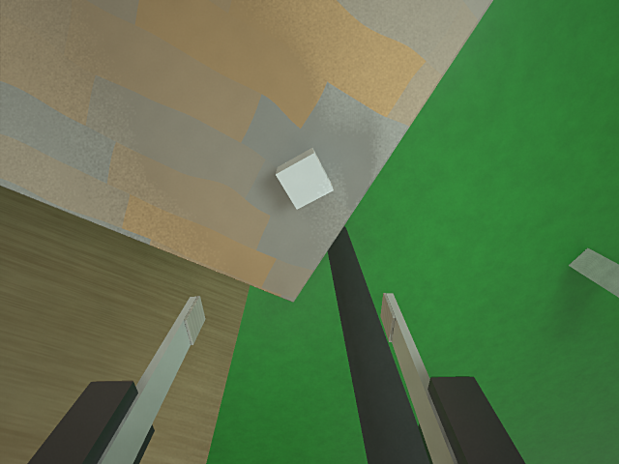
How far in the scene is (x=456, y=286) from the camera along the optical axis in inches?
48.02

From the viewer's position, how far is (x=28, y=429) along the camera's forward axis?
0.274 m

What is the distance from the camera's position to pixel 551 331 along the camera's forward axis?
4.487 feet

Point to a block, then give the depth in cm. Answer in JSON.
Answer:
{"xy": [304, 179], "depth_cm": 18.1}

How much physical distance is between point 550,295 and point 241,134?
1.609 metres

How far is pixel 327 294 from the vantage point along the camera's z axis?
121.1cm

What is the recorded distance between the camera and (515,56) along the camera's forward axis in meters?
0.835

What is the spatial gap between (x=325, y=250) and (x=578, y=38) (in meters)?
1.143

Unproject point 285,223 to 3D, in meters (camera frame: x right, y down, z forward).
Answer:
(-0.018, -0.006, 0.216)

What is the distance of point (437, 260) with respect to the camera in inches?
45.44

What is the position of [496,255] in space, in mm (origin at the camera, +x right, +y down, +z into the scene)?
(777, 98, 1155)

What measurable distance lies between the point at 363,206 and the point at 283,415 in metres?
1.317

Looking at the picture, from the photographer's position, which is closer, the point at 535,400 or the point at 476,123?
the point at 476,123

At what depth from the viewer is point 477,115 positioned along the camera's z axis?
90.6 cm

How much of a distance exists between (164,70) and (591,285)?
1763 millimetres

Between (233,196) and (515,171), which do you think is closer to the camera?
(233,196)

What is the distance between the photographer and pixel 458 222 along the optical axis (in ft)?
3.541

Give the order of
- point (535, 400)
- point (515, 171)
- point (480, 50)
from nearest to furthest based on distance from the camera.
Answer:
1. point (480, 50)
2. point (515, 171)
3. point (535, 400)
